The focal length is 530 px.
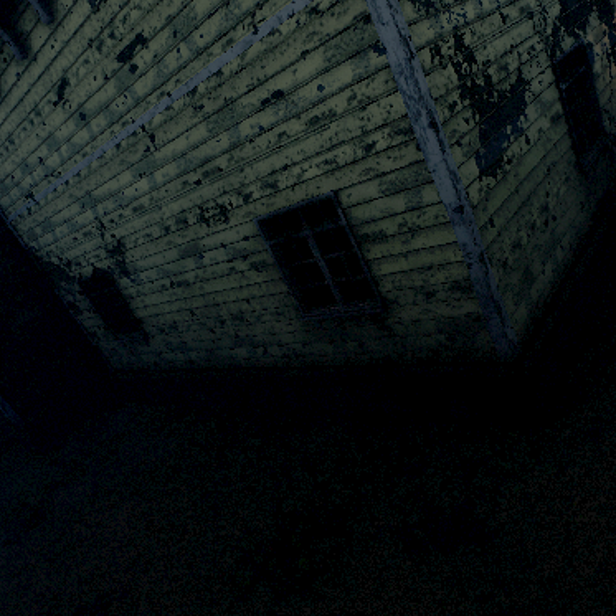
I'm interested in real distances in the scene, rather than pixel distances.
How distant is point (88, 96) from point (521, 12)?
568cm

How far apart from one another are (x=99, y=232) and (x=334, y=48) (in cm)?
603

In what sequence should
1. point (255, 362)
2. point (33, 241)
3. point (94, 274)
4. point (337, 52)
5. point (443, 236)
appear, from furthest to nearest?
1. point (33, 241)
2. point (94, 274)
3. point (255, 362)
4. point (443, 236)
5. point (337, 52)

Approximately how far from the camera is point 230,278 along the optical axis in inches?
311

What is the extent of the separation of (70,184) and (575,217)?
312 inches

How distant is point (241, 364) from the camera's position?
9033 mm

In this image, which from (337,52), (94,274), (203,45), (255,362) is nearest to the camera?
(337,52)

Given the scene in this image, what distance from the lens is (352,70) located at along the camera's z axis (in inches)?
197

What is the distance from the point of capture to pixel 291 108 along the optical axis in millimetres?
5624

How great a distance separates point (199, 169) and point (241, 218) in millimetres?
839

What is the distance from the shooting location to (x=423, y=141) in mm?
4914

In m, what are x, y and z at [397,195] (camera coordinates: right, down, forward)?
(0.91, -1.12, 5.42)

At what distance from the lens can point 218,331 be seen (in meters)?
8.90

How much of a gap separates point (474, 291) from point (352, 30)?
2698 millimetres

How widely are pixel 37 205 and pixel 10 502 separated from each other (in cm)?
619

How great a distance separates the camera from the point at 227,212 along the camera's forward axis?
7137mm

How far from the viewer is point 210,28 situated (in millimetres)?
5710

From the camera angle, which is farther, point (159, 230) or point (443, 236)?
point (159, 230)

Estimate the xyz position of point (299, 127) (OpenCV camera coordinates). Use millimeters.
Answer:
(-81, -1875, 5709)

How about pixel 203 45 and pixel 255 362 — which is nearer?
pixel 203 45

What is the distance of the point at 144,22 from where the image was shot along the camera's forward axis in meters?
6.22

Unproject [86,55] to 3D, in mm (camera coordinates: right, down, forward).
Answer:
(-2856, -3242, 7127)
